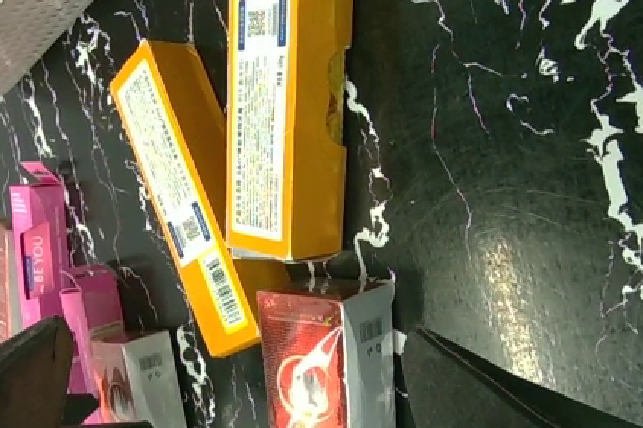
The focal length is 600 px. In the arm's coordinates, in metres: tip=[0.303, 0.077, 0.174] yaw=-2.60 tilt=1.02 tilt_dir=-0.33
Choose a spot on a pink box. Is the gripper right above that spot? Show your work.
Pink box: at (37, 201)
Where the gripper would land: (503, 263)
Gap right in the image ≈ -0.383 m
Gap up in the image ≈ 0.012 m
Image right, in the arm's axes = (cos(yaw), sin(yaw)) = (cos(-2.60), sin(-2.60)) = (-0.857, -0.516)
Image up, in the arm's axes = (-sin(yaw), cos(yaw)) = (0.516, -0.857)
Move = gap right × image right + gap up × image up = -0.383 × (-0.857, -0.516) + 0.012 × (0.516, -0.857) = (0.334, 0.187) m
New position = tip + move = (0.303, 0.077) + (0.334, 0.187) = (0.637, 0.264) m
Length of the move = √(0.334² + 0.187²) = 0.383 m
Lined up (within 0.02 m)? 0.383 ≥ 0.02, so no
